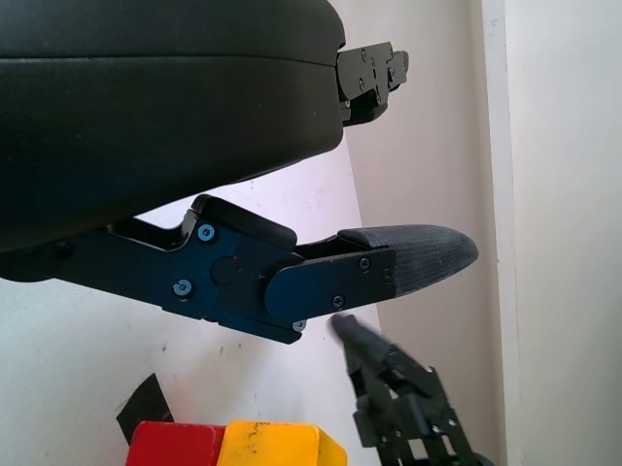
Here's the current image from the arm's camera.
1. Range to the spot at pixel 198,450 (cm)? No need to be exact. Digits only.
15
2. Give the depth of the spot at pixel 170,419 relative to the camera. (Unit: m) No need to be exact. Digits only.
0.18
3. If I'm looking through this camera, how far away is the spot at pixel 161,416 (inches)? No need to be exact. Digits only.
7
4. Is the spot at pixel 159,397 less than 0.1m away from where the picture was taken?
no
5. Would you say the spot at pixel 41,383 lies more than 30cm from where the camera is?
no
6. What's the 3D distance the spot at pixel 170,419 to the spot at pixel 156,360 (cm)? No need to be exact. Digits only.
3
